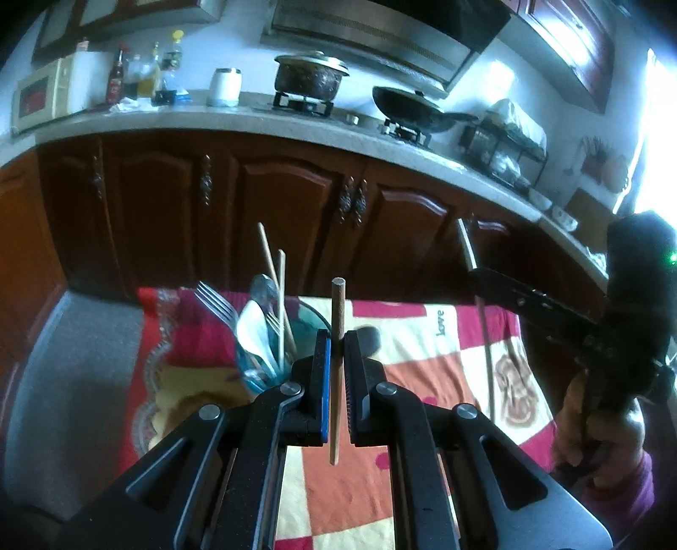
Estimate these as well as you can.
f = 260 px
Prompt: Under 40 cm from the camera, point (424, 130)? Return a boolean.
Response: false

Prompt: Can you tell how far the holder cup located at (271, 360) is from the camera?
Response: 28.6 cm from the camera.

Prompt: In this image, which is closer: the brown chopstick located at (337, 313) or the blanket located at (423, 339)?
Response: Going with the brown chopstick.

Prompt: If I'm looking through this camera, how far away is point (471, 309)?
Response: Roughly 54.1 cm from the viewpoint.

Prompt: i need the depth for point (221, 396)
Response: 31.6 cm or so.

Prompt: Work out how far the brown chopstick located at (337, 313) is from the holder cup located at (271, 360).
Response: About 19.7 cm.

